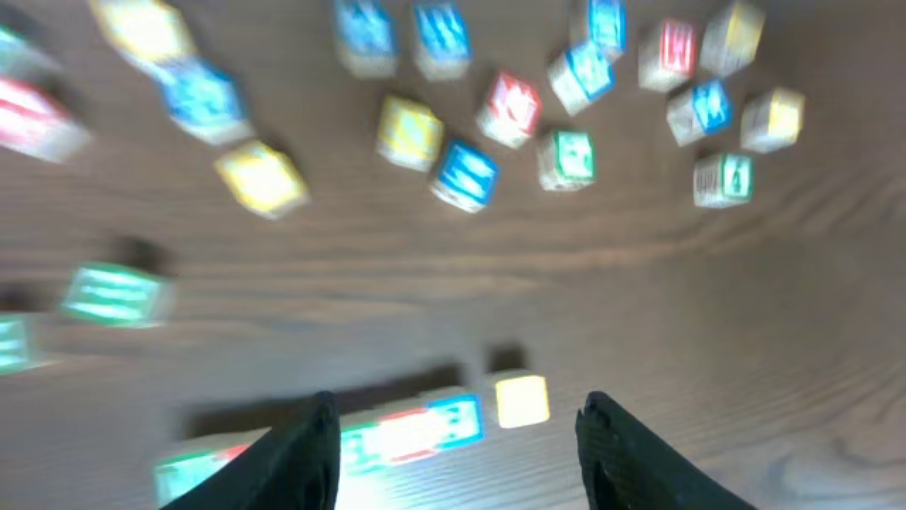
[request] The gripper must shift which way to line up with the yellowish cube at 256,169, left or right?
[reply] Hmm, left.
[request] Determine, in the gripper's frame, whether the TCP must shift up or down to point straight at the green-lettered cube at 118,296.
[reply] You'd move down.
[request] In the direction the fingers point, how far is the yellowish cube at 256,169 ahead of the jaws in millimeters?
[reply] 200 mm.
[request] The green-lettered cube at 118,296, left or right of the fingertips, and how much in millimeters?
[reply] I'd say 188 mm to the left.
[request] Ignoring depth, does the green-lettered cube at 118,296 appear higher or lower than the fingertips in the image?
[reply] The green-lettered cube at 118,296 is higher in the image.
